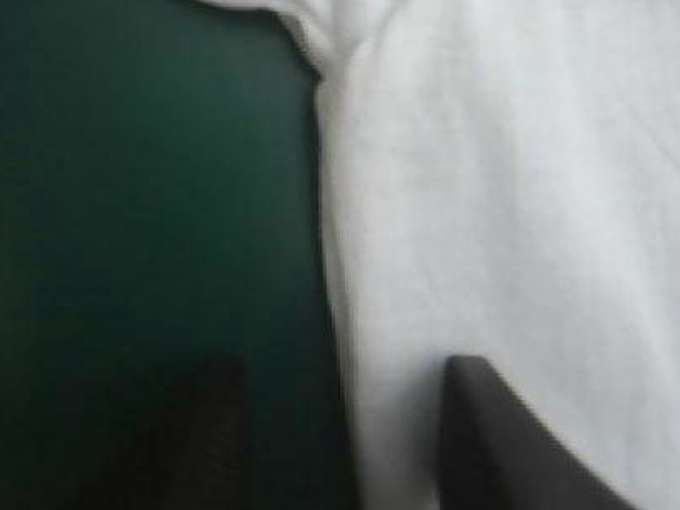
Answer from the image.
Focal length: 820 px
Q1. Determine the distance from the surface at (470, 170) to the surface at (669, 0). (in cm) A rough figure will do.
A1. Around 4 cm.

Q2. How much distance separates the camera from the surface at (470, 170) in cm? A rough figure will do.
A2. Around 12 cm.

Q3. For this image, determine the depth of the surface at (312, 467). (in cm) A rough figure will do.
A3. Around 12 cm.

